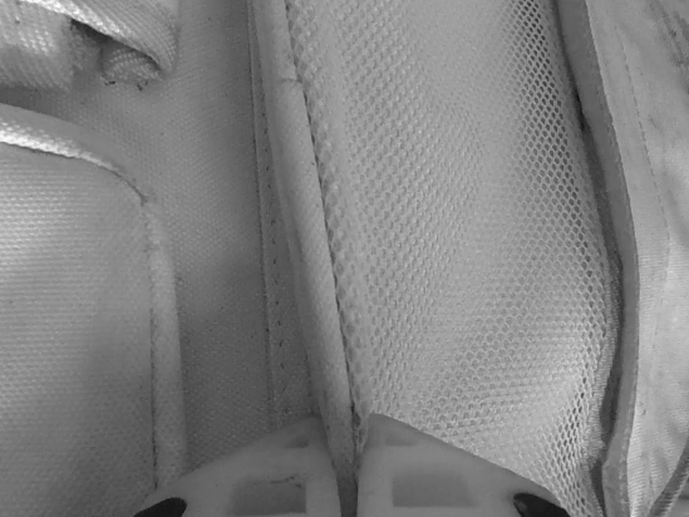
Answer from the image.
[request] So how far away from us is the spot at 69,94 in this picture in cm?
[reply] 9.5
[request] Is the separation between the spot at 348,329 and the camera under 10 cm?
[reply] yep
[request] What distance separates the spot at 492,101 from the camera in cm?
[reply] 11.2
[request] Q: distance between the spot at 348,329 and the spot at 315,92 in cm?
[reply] 4.0
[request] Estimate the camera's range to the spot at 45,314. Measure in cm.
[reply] 8.6
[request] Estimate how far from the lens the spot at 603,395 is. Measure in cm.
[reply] 11.7
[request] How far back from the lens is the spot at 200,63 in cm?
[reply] 10.4
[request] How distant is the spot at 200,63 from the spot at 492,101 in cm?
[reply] 6.6
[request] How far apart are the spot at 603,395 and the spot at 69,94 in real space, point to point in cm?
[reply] 13.5
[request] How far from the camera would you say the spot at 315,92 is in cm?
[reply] 8.2
